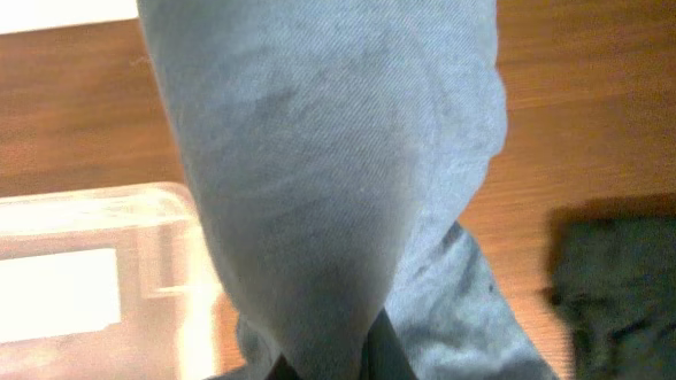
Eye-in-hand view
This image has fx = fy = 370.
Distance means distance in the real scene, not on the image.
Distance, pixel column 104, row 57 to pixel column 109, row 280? Around 22.1 centimeters.
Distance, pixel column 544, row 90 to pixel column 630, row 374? Around 28.4 centimeters.
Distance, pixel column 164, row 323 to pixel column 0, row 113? Around 26.4 centimeters.
